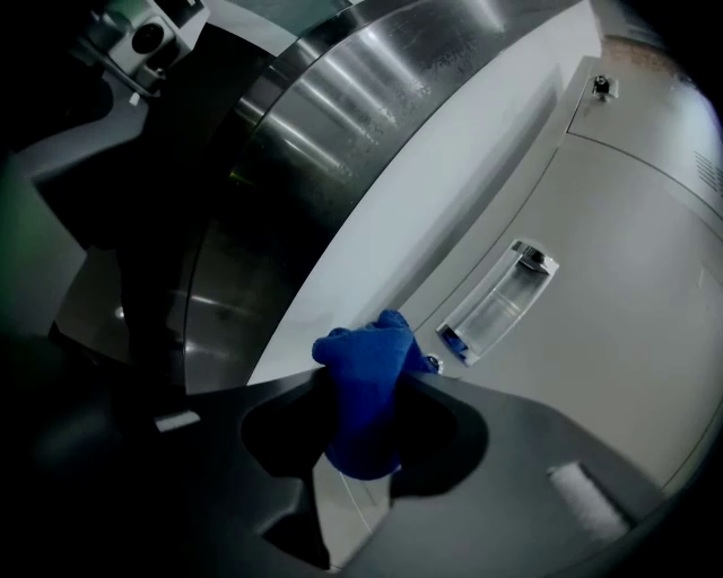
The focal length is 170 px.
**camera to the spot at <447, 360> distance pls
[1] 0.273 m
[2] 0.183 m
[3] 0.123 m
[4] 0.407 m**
3

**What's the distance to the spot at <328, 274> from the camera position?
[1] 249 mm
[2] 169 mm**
2

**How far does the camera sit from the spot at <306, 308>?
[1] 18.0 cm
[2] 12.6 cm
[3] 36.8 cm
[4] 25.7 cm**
1

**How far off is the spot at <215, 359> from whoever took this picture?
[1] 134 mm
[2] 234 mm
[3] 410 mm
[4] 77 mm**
1

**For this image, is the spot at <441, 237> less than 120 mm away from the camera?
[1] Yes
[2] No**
2

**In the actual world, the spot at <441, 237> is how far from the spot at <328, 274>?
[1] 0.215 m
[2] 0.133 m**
2

